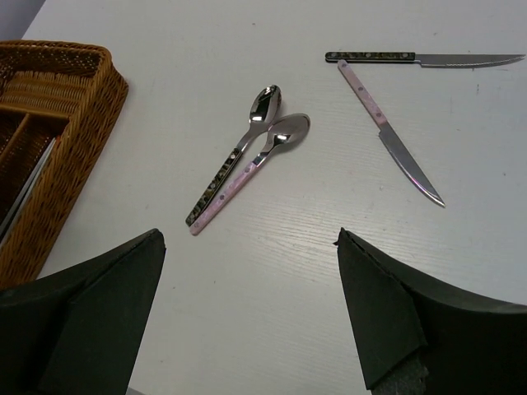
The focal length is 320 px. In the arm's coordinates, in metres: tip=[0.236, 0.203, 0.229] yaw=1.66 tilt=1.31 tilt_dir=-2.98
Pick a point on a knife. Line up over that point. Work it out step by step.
Knife: pixel (403, 158)
Going straight down, the gripper lands at: (309, 297)
Gap right in the image ≈ 0.117 m
Gap up in the image ≈ 0.150 m
Image right, in the arm's axes = (cos(yaw), sin(yaw)) = (cos(1.66), sin(1.66)) = (-0.089, 0.996)
Image up, in the arm's axes = (-sin(yaw), cos(yaw)) = (-0.996, -0.089)
Move = gap right · image right + gap up · image up = 0.117 · (-0.089, 0.996) + 0.150 · (-0.996, -0.089) = (-0.160, 0.103) m
Goal = tip + move = (0.236, 0.203) + (-0.160, 0.103) = (0.076, 0.306) m
Distance to move = √((-0.160)² + 0.103²) = 0.190 m
Lined up to begin with (within 0.02 m)? 0.190 ≥ 0.02, so no
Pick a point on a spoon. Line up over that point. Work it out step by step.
Spoon: pixel (290, 129)
Going straight down, the gripper lands at: (309, 297)
Gap right in the image ≈ -0.013 m
Gap up in the image ≈ 0.207 m
Image right, in the arm's axes = (cos(yaw), sin(yaw)) = (cos(1.66), sin(1.66)) = (-0.089, 0.996)
Image up, in the arm's axes = (-sin(yaw), cos(yaw)) = (-0.996, -0.089)
Move = gap right · image right + gap up · image up = -0.013 · (-0.089, 0.996) + 0.207 · (-0.996, -0.089) = (-0.205, -0.031) m
Goal = tip + move = (0.236, 0.203) + (-0.205, -0.031) = (0.031, 0.172) m
Distance to move = √((-0.205)² + (-0.031)²) = 0.207 m
Lined up to begin with (within 0.02 m)? 0.207 ≥ 0.02, so no
